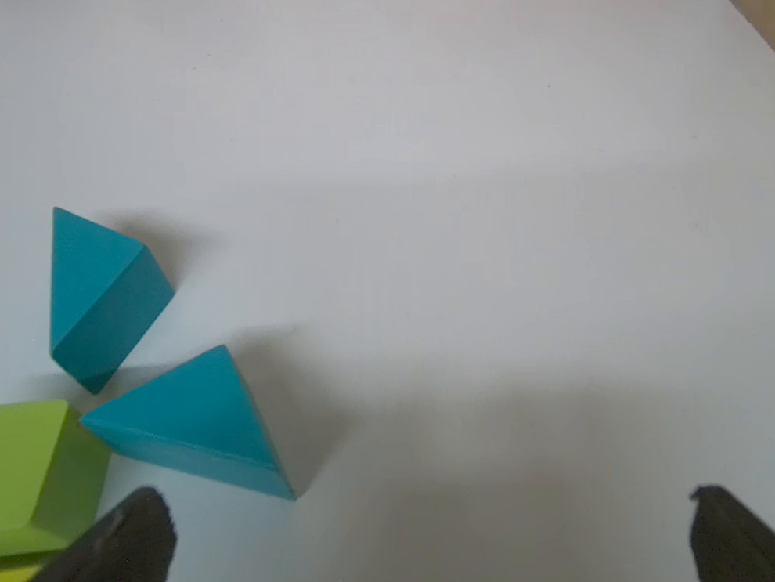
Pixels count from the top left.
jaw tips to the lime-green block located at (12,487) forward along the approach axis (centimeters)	3.0
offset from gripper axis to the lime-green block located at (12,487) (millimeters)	108 to the left, then 31 down
